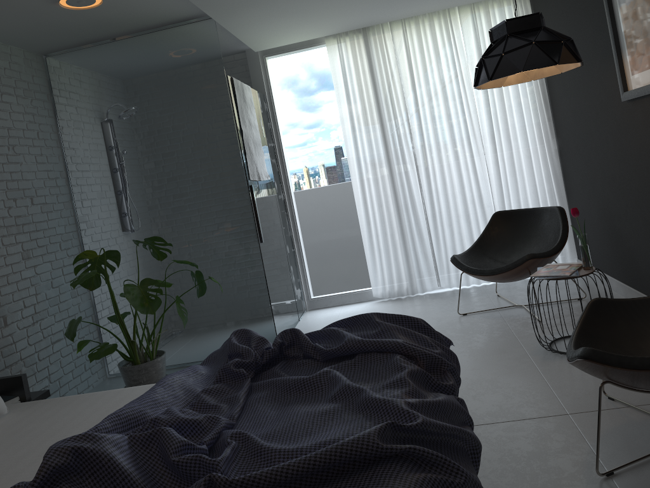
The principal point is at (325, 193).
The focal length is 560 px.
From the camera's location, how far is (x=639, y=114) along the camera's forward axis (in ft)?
10.5

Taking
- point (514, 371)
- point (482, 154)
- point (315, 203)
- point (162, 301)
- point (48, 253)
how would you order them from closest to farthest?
point (514, 371)
point (48, 253)
point (162, 301)
point (482, 154)
point (315, 203)

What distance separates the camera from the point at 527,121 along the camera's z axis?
4988 mm

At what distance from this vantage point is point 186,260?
4009mm

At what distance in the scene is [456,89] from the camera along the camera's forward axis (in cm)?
505

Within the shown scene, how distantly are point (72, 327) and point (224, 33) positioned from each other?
259 cm

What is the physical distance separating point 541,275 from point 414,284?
2069mm

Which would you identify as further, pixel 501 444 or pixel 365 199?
pixel 365 199

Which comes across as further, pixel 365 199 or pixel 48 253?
pixel 365 199

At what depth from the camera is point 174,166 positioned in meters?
4.23

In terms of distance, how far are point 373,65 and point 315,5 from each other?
114 cm

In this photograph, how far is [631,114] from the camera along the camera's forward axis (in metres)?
3.31

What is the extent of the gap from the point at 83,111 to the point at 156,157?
684mm

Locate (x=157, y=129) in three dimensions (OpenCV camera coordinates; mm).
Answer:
(-1263, -483, 4234)

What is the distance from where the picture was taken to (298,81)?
534cm

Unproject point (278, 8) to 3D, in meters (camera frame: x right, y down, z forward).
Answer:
(-0.34, -1.33, 4.04)

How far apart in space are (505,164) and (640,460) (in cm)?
328

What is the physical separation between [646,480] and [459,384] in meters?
0.71

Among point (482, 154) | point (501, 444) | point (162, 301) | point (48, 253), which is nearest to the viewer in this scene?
point (501, 444)

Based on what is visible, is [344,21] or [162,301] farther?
[344,21]

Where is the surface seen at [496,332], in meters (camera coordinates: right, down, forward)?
(1.14, 0.92, 3.73)

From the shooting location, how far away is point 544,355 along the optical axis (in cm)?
318

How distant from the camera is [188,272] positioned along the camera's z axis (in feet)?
14.0
